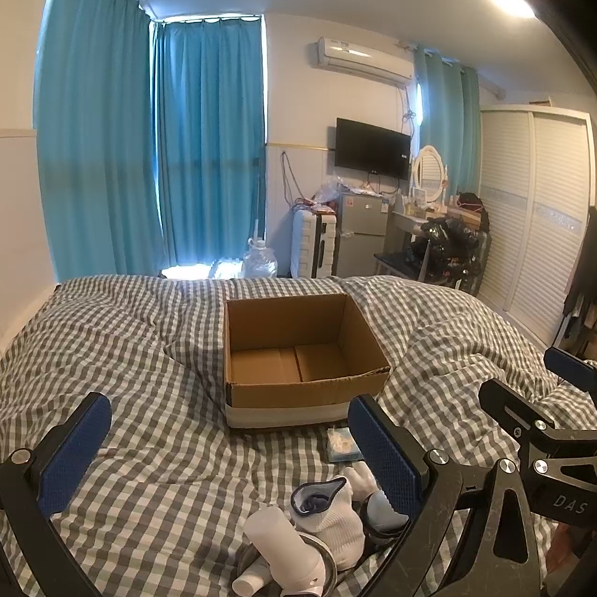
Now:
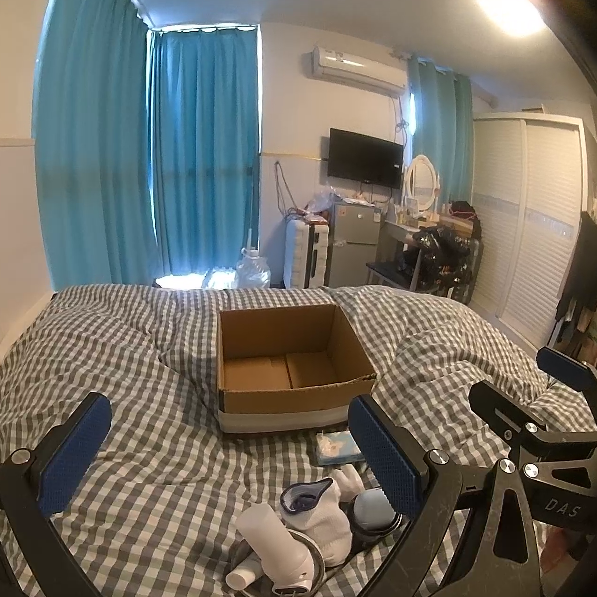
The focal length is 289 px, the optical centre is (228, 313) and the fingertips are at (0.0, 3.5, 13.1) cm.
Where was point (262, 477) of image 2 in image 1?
[271, 474]
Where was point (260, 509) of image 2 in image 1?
[269, 514]
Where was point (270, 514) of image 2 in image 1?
[281, 518]
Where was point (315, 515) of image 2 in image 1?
[328, 518]
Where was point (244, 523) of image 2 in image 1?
[252, 529]
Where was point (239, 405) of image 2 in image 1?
[247, 399]
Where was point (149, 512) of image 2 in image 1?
[151, 514]
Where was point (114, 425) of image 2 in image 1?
[115, 421]
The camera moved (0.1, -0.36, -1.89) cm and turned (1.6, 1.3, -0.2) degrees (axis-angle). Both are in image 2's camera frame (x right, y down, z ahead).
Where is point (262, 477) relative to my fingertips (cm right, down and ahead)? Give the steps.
Match in image 1: (271, 474)
Lens distortion: too large to triangulate
Depth ≈ 32.9 cm
Right of the camera ≈ 4.4 cm
Down from the camera ≈ 21.3 cm
Offset = (right, down, depth) - fingertips = (4.4, 21.3, 32.9) - (0.0, 3.5, 13.1) = (4.4, 17.8, 19.8) cm
Would closing now pinch that exact spot? no
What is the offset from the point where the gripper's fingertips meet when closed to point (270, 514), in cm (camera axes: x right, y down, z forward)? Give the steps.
Match in image 1: (281, 518)
Lens distortion: too large to triangulate
Depth ≈ 18.4 cm
Right of the camera ≈ 3.3 cm
Down from the camera ≈ 15.7 cm
Offset = (right, down, depth) - fingertips = (3.3, 15.7, 18.4) - (0.0, 3.5, 13.1) = (3.3, 12.2, 5.3) cm
Would closing now pinch that exact spot? no
